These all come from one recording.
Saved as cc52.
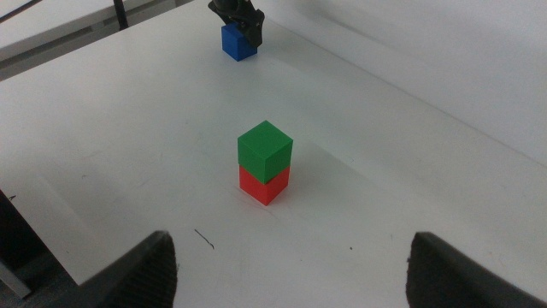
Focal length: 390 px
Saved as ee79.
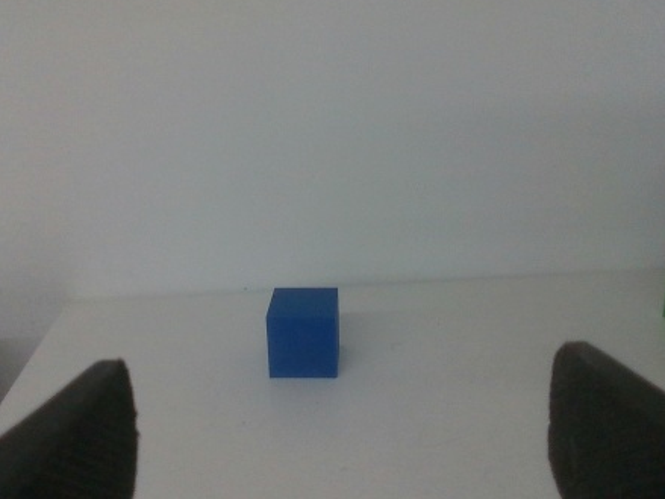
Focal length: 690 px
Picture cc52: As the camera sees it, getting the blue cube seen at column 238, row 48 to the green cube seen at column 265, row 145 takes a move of 5.7 centimeters right, 18.8 centimeters down and 25.2 centimeters back.
